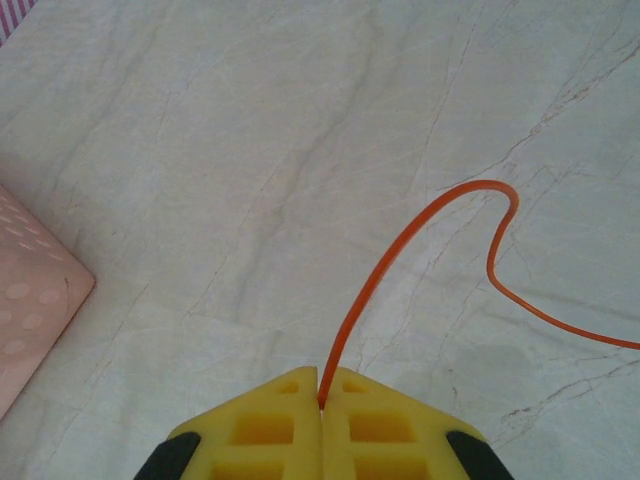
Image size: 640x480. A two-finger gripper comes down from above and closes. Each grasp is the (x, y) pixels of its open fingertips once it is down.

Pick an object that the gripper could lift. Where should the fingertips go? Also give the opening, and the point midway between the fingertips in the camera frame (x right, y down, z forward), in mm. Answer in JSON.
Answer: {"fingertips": [[336, 285], [415, 299]], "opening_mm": 28, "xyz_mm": [20, 18, 137]}

